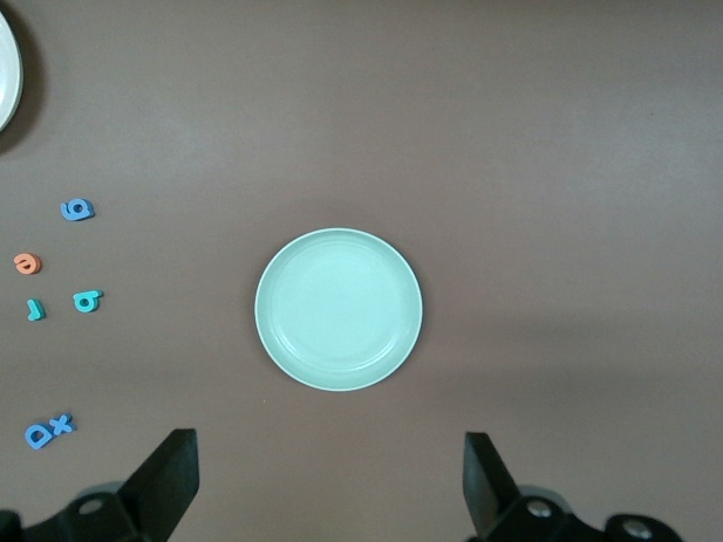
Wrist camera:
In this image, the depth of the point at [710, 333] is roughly 56.1 cm.
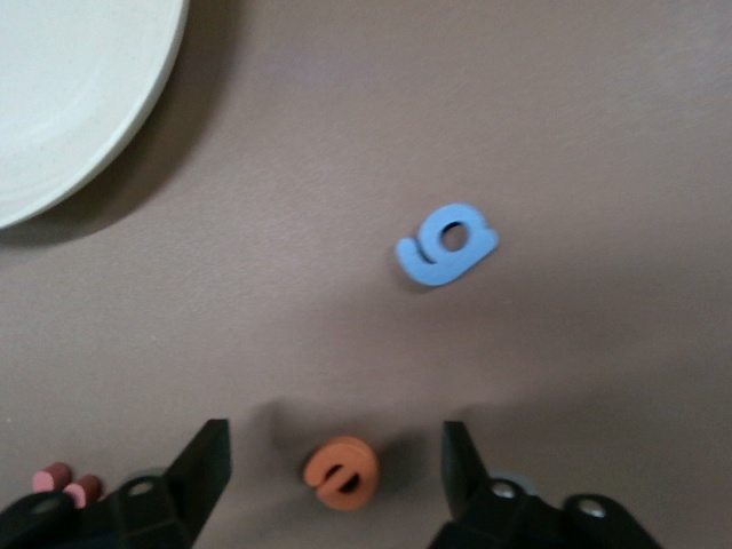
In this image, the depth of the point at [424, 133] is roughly 16.7 cm.
